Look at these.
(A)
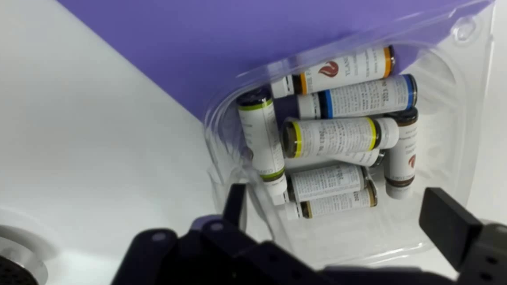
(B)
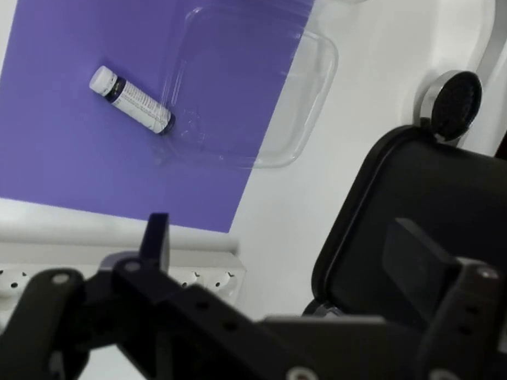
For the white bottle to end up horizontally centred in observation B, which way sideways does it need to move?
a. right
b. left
a. right
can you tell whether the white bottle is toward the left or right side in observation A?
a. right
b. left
a. right
